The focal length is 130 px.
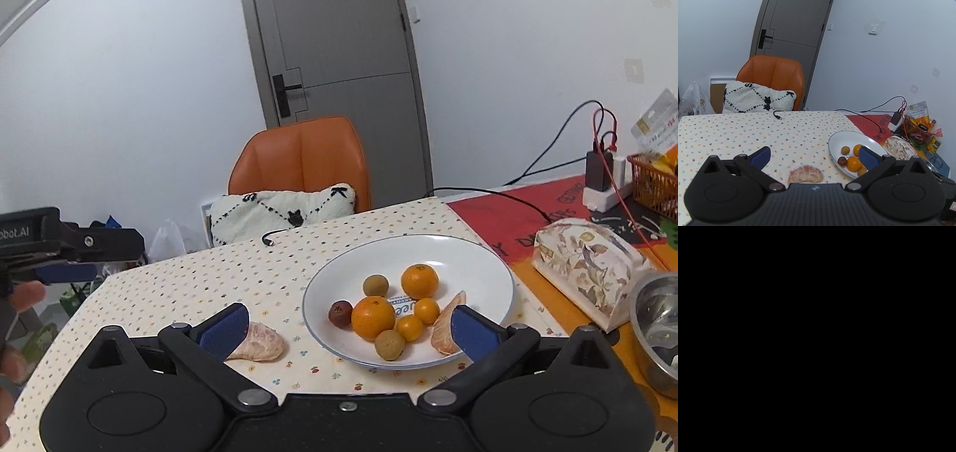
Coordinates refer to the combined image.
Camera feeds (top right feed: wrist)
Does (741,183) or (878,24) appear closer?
(741,183)

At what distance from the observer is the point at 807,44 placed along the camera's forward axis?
1.60 m

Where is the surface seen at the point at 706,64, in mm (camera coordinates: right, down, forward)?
(-1289, -574, 1079)

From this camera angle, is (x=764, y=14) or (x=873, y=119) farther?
(x=764, y=14)

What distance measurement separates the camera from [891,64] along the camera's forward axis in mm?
864

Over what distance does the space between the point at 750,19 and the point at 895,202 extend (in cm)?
172.2

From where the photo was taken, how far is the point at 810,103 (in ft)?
6.37

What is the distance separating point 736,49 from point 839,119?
4.679ft

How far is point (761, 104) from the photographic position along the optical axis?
2.507 feet

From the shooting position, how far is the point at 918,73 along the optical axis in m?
0.68

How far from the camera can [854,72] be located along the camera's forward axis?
3.985 feet

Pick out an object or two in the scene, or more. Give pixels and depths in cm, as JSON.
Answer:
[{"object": "tabletop", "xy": [745, 132], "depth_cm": 36.2}]

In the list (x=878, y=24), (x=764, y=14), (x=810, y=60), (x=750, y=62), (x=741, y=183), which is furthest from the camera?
(x=810, y=60)

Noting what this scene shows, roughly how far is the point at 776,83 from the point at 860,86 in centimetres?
72.4

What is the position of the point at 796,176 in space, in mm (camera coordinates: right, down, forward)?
(-44, 140, 269)

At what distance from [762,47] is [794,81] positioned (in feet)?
2.93

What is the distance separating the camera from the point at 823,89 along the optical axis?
5.433ft

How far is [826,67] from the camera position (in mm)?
1579
